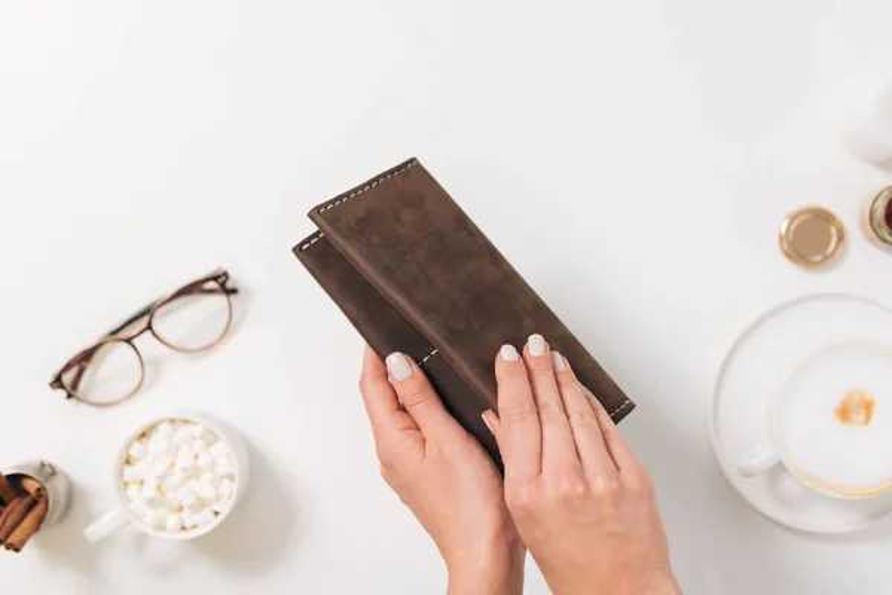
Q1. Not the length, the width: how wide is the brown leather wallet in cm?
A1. around 8.8 cm

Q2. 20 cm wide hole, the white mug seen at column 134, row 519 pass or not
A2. yes

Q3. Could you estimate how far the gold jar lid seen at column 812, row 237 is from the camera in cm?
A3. around 70.3 cm

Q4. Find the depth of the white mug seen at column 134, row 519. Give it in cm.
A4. around 68.3 cm

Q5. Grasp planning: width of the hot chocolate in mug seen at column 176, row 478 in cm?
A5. around 7.9 cm

